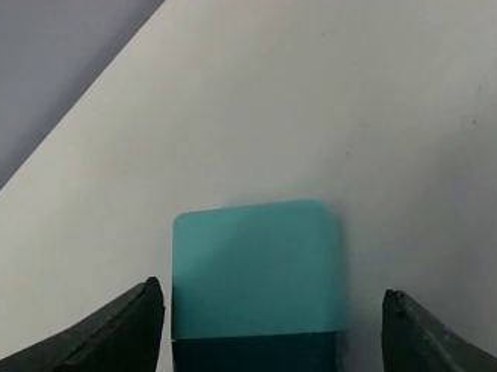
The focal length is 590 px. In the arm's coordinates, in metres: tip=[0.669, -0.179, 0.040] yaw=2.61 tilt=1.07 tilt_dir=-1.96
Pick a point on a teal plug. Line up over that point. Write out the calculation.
Teal plug: at (259, 271)
Spot straight below the gripper: (271, 301)
Error right in the image ≈ -0.002 m
Error up in the image ≈ 0.007 m
Image right, in the arm's axes = (cos(yaw), sin(yaw)) = (cos(2.61), sin(2.61)) = (-0.862, 0.507)
Image up, in the arm's axes = (-sin(yaw), cos(yaw)) = (-0.507, -0.862)
Move = error right × image right + error up × image up = -0.002 × (-0.862, 0.507) + 0.007 × (-0.507, -0.862) = (-0.002, -0.007) m
New position = tip + move = (0.669, -0.179) + (-0.002, -0.007) = (0.667, -0.186) m
Distance to move = √((-0.002)² + (-0.007)²) = 0.007 m
Lined up already (within 0.02 m)? 0.007 < 0.02, so yes
